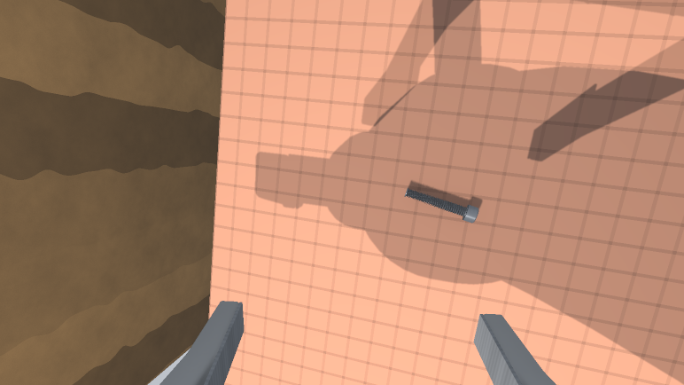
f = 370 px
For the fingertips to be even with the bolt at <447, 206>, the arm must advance 3.5 inches.
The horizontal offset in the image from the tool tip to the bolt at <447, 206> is 2.1 inches right.
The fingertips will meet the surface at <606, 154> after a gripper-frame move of 5.2 inches right, 1.7 inches up and 3.4 inches forward.
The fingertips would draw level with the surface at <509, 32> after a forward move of 4.3 inches.
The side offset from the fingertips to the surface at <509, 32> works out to 3.2 inches right.
